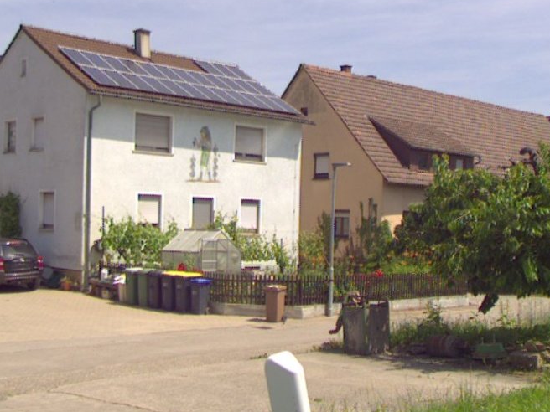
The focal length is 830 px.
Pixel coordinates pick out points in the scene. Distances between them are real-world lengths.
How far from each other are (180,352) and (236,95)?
19132 millimetres

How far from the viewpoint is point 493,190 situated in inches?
527

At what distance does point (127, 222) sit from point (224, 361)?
584 inches

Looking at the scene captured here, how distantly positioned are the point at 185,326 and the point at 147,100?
11.2 meters

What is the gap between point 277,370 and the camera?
13.0 meters

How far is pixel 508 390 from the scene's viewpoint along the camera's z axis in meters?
11.6

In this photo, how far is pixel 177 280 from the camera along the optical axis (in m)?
23.1

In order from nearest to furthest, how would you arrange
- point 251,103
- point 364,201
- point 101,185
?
point 101,185 → point 251,103 → point 364,201

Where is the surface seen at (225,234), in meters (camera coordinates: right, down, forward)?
(-1.95, 1.09, 32.11)

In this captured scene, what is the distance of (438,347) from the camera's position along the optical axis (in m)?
15.0

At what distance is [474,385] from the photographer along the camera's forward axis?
11.9 metres

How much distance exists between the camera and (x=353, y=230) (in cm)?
4035

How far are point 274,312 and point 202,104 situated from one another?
11247mm

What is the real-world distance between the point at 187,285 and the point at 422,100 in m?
28.8

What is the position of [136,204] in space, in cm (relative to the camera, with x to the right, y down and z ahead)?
(-492, -5, 2907)

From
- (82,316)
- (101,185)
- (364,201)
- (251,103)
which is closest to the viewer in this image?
(82,316)

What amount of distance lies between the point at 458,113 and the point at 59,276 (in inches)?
1167

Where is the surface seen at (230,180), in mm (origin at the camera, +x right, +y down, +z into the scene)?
(-1753, -936, 32322)

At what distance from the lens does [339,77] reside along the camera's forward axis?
43.7m

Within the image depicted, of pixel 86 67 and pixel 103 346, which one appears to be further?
pixel 86 67

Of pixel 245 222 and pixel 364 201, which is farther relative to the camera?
pixel 364 201

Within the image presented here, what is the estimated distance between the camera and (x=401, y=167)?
4019cm

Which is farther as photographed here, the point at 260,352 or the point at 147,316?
the point at 147,316
